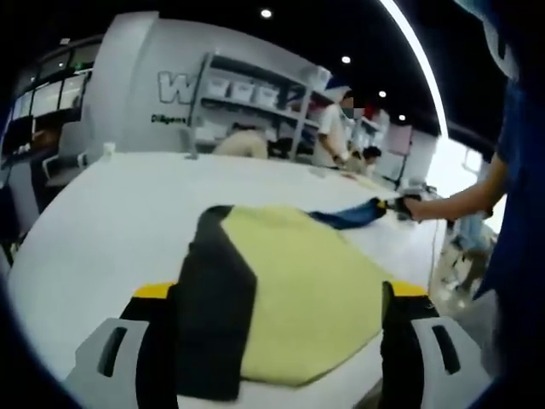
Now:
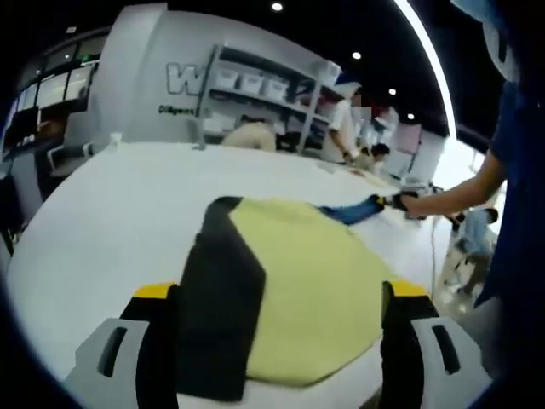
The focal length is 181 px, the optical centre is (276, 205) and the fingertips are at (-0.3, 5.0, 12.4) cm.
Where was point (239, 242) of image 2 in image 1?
[231, 250]
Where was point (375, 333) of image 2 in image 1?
[368, 334]
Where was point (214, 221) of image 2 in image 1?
[206, 230]
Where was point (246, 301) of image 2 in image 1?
[239, 304]
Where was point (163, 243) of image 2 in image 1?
[157, 251]
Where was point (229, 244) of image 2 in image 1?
[221, 252]
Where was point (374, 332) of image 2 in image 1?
[367, 333]
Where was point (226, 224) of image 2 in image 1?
[218, 233]
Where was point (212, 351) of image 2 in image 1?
[208, 352]
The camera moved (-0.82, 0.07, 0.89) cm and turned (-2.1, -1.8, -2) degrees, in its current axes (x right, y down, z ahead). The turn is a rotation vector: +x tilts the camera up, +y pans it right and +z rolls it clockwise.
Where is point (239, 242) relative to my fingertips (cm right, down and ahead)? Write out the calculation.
Same point in image 1: (231, 250)
Lens distortion: small
Without the rotation = (231, 250) rotated by (2.1, 1.8, 2) degrees = (236, 241)
Parallax in x = 236 - 239 = -3 px, too small to triangulate
Depth ≈ 30.5 cm
Right of the camera ≈ -6.4 cm
Down from the camera ≈ 6.4 cm
From the fingertips = (right, down, depth) - fingertips = (-6.4, 6.4, 30.5) - (-0.3, 5.0, 12.4) = (-6.1, 1.4, 18.1) cm
Between the fingers? no
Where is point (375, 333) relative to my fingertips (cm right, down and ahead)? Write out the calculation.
Same point in image 1: (368, 334)
Lens distortion: too large to triangulate
Depth ≈ 18.8 cm
Right of the camera ≈ 14.8 cm
Down from the camera ≈ 19.1 cm
From the fingertips = (right, down, depth) - fingertips = (14.8, 19.1, 18.8) - (-0.3, 5.0, 12.4) = (15.1, 14.1, 6.4) cm
Between the fingers? no
